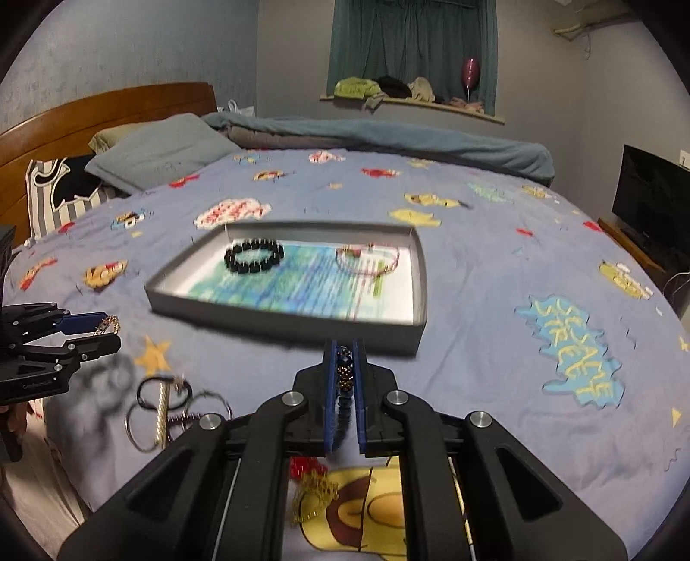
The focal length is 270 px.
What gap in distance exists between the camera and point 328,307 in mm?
263

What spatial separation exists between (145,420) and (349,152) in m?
1.158

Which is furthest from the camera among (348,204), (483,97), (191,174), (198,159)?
(483,97)

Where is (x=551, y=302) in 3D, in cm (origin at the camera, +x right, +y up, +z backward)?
(26.1, -2.5, -25.4)

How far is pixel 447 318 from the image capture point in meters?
0.243

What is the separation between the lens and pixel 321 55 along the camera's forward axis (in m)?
1.686

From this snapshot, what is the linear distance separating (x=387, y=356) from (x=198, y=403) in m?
0.158

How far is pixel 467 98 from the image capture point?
201.9cm

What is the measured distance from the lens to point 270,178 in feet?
2.379

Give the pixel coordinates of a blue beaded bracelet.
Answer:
(344, 389)

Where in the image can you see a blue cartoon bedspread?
(496, 302)

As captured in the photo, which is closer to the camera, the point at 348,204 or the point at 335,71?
the point at 348,204

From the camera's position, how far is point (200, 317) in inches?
9.18

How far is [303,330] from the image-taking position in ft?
0.693

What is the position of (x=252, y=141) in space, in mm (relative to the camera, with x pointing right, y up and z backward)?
(-450, 719, -1158)

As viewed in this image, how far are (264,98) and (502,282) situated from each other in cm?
263.6

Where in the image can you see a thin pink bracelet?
(367, 259)

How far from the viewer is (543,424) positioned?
14.0 cm

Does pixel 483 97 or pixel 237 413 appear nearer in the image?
pixel 237 413

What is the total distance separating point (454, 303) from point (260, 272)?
23.1 centimetres
